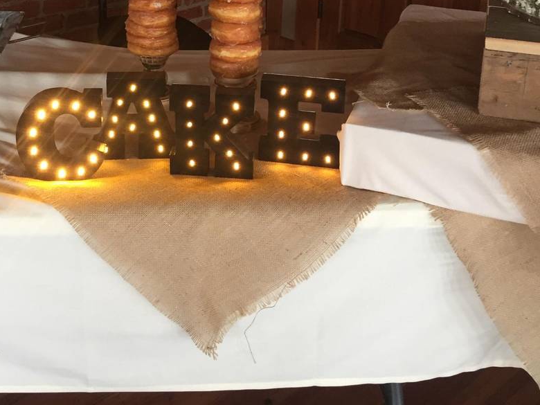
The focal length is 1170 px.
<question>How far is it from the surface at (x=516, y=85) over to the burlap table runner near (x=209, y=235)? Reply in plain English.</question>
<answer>From the surface at (x=516, y=85) to the burlap table runner near (x=209, y=235) it is 1.9 ft.</answer>
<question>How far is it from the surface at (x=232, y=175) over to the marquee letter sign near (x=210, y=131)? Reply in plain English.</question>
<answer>From the surface at (x=232, y=175) to the marquee letter sign near (x=210, y=131) it is 0.3 ft.</answer>
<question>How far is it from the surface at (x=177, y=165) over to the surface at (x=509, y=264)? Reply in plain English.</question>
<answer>From the surface at (x=177, y=165) to the surface at (x=509, y=264) it is 1.9 ft.</answer>
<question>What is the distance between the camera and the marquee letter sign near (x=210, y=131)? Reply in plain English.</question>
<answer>The distance from the camera to the marquee letter sign near (x=210, y=131) is 6.7 ft.</answer>
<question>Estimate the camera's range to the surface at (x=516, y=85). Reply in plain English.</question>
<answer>The distance from the camera to the surface at (x=516, y=85) comes out to 6.4 ft.</answer>
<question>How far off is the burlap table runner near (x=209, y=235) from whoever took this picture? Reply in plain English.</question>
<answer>Looking through the camera, the burlap table runner near (x=209, y=235) is about 6.4 ft away.</answer>
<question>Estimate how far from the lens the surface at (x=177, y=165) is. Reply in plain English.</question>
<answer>The distance from the camera to the surface at (x=177, y=165) comes out to 6.7 ft.</answer>
